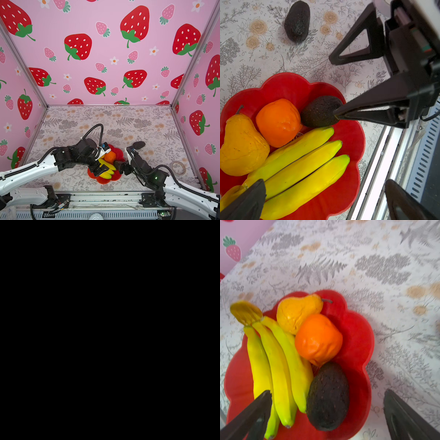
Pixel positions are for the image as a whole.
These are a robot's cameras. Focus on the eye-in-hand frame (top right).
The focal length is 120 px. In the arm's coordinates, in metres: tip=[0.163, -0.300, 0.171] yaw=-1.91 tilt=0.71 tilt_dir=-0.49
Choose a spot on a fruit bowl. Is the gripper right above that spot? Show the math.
Fruit bowl: at (288, 85)
Where the gripper would land: (318, 163)
Offset right in the picture ~ -0.057 m
Offset up in the picture ~ 0.132 m
Picture right, in the arm's axes = (cos(yaw), sin(yaw)) = (cos(-1.91), sin(-1.91)) = (-0.333, -0.943)
Picture up, in the arm's axes = (-sin(yaw), cos(yaw)) = (0.943, -0.333)
Move = offset right * picture right + offset up * picture up = -0.057 * (-0.333, -0.943) + 0.132 * (0.943, -0.333) = (0.143, 0.010) m
New position = tip + move = (0.163, -0.300) + (0.143, 0.010) = (0.306, -0.290) m
Distance to move = sqrt(0.143**2 + 0.010**2) = 0.143 m
Lined up (within 0.02 m)? 0.143 >= 0.02, so no
